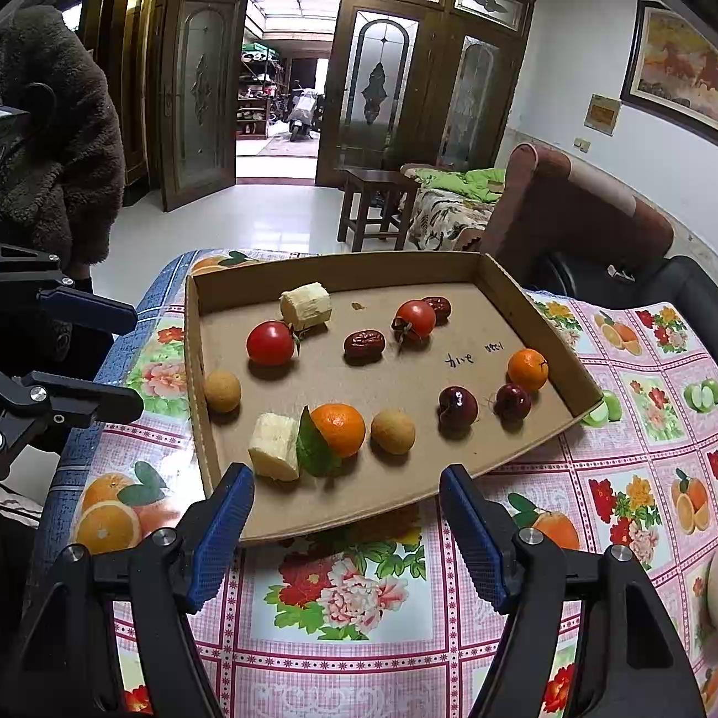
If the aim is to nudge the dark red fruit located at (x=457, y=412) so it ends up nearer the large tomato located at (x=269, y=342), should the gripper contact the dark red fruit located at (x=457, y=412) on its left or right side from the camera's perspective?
Right.

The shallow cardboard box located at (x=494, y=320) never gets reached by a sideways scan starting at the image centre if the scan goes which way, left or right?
Left.

